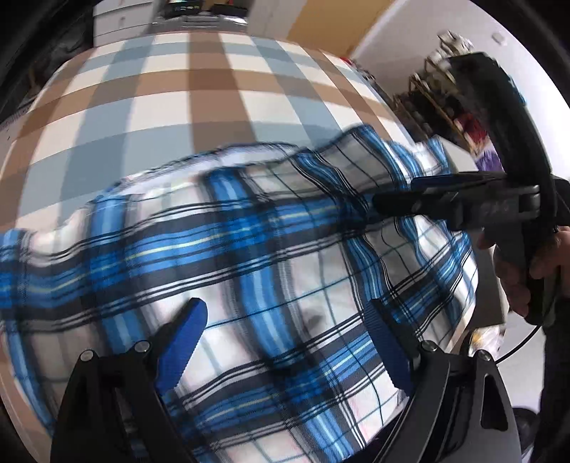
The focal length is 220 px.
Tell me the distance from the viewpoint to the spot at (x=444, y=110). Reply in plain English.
That's 36.6 inches.
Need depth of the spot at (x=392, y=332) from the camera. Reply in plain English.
3.1 inches or so.
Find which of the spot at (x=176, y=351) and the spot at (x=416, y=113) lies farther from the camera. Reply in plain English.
The spot at (x=416, y=113), it's more distant.
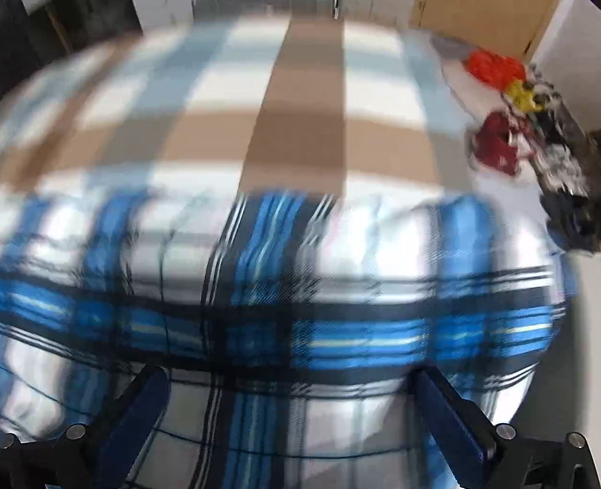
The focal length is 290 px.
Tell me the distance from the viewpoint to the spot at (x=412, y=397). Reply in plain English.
That's 4.1 inches.
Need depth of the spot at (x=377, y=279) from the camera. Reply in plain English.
4.3 inches or so.
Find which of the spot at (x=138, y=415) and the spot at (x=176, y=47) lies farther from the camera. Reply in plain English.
The spot at (x=176, y=47), it's more distant.
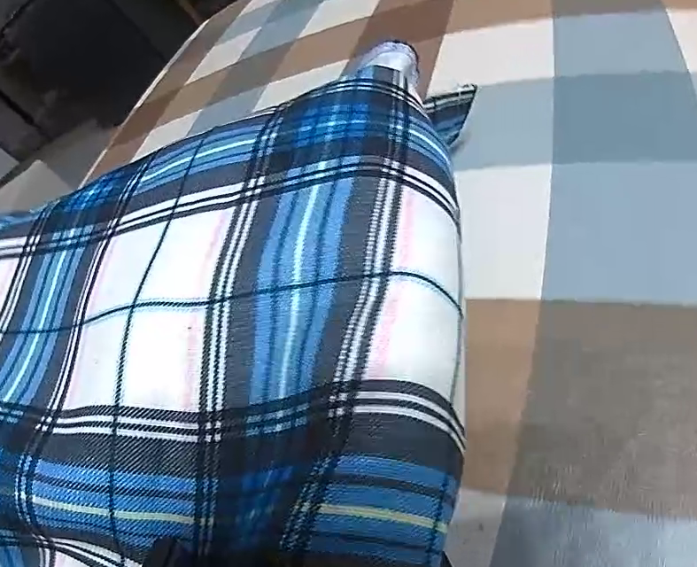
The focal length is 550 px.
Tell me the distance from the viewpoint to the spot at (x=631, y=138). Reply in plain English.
That's 7.6 inches.
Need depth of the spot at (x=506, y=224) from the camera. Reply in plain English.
7.7 inches or so.
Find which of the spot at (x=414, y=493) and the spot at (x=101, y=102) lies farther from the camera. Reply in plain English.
The spot at (x=101, y=102), it's more distant.
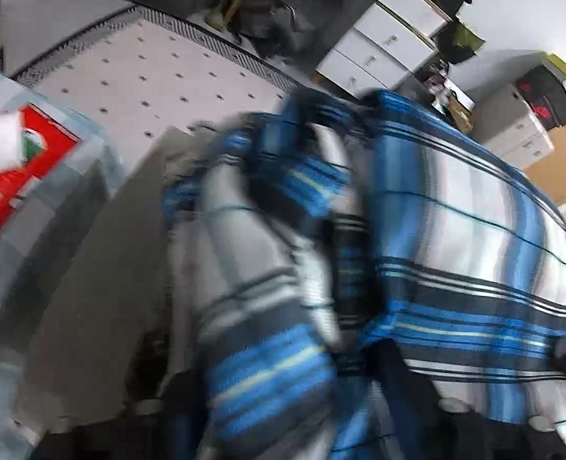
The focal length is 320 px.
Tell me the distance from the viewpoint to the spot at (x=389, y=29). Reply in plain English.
That's 44.5 inches.
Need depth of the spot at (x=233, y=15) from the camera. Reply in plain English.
51.8 inches or so.
